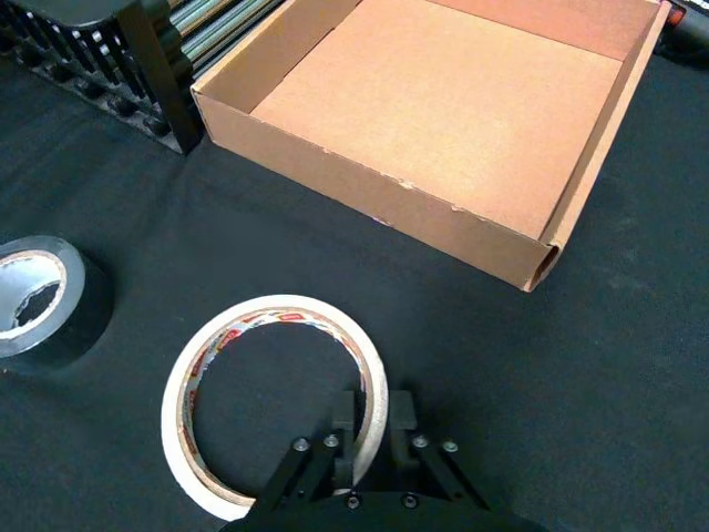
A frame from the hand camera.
Camera-to-white tape at [274, 403] range?
[A] 29 millimetres
[B] 54 millimetres
[C] 185 millimetres
[D] 100 millimetres
Answer: [C]
What distance is the spot at [181, 214] from the camera at?
[A] 434 millimetres
[B] 235 millimetres
Answer: [B]
Depth reading at the spot at [191, 64]?
[A] 393 millimetres
[B] 230 millimetres
Answer: [B]
Please give distance of the white tape at [274, 403] from the spot at [613, 108].
[A] 52 millimetres
[B] 105 millimetres
[C] 212 millimetres
Answer: [C]
Please report the distance between the lens and the spot at [613, 108].
[A] 211 millimetres
[B] 335 millimetres
[C] 532 millimetres
Answer: [A]
